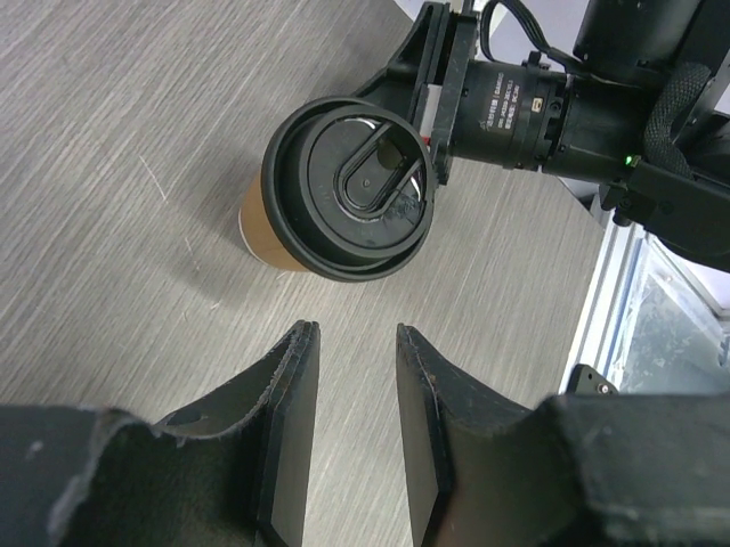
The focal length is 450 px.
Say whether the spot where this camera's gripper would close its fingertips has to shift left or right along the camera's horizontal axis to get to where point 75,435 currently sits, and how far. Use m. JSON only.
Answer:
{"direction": "left", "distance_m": 0.018}

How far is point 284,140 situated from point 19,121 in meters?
0.14

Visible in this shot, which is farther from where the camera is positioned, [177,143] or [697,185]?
[177,143]

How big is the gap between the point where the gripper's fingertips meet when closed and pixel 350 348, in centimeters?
16.8

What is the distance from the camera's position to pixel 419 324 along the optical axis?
348mm

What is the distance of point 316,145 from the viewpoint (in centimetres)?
19.1

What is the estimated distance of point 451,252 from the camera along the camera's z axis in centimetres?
37.1

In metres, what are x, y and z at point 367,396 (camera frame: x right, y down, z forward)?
(0.001, 0.085, 0.319)

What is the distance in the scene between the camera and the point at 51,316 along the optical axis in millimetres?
225

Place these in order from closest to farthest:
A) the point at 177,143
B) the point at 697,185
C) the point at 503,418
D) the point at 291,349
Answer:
the point at 503,418, the point at 291,349, the point at 697,185, the point at 177,143

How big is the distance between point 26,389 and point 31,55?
17.0 centimetres

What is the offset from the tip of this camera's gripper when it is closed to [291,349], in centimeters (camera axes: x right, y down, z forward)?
(-1.6, 0.1, -3.4)

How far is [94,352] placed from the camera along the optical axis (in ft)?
0.77

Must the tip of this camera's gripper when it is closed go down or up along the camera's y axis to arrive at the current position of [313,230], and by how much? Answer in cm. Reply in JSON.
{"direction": "up", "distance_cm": 3.7}

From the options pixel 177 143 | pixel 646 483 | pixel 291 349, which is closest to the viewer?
pixel 646 483

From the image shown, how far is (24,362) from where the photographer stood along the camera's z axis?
0.22 m

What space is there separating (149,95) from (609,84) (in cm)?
25.5

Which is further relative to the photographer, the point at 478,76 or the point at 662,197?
the point at 478,76

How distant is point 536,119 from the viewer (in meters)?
0.24

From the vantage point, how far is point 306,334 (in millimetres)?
128

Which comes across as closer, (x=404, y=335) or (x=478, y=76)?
(x=404, y=335)

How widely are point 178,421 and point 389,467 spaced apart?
0.28 meters

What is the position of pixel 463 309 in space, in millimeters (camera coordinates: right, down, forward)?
(81, 28, 373)

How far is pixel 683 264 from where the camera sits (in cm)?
57.5

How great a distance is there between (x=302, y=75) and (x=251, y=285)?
151 mm

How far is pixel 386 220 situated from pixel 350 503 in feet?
0.68

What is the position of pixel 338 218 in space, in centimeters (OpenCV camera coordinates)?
(-1.2, -2.5, 19.3)
